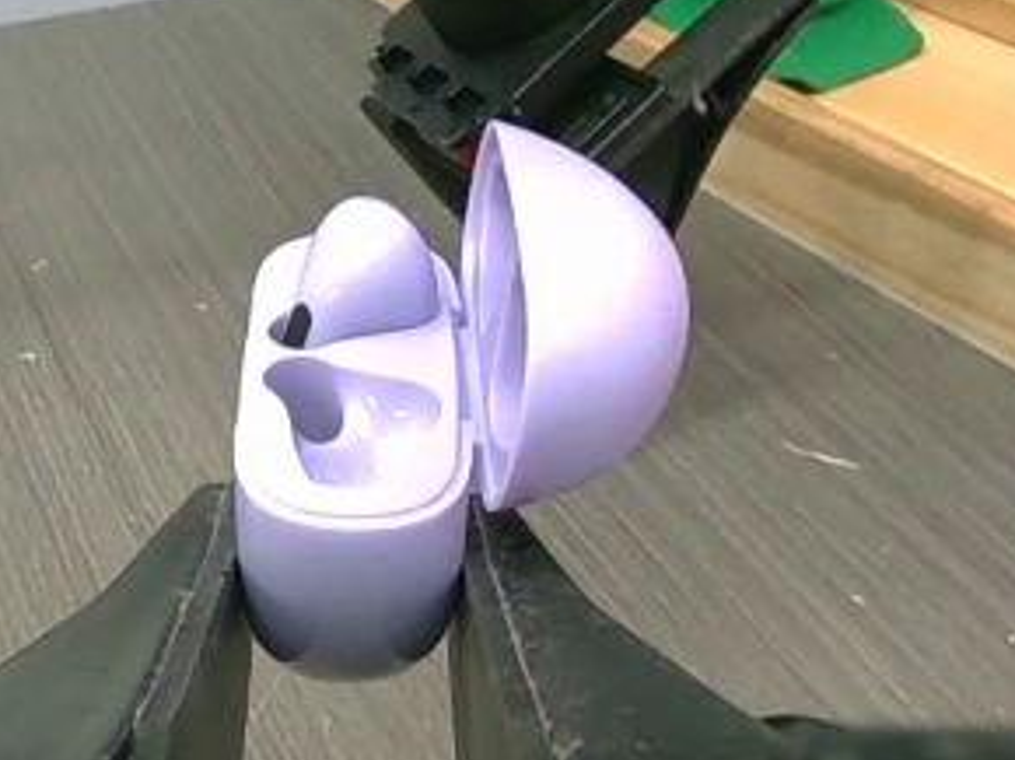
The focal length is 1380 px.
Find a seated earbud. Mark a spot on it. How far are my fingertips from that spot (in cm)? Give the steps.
Where the fingertips would meet: at (349, 520), depth ≈ 14.9 cm
Seated earbud: at (369, 267), depth ≈ 13.1 cm
Ahead = object depth − fingertip depth = 13.1 − 14.9 = -1.8 cm
Right of the fingertips ≈ 0.2 cm
Down from the fingertips ≈ -2.6 cm
Distance = √(ahead² + right² + down²) = √((-1.8)² + 0.2² + (-2.6)²) = 3.2 cm
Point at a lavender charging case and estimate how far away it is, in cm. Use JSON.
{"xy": [540, 358], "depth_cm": 10.7}
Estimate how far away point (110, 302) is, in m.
0.503
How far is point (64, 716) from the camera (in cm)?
8.6
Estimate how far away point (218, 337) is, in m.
0.488
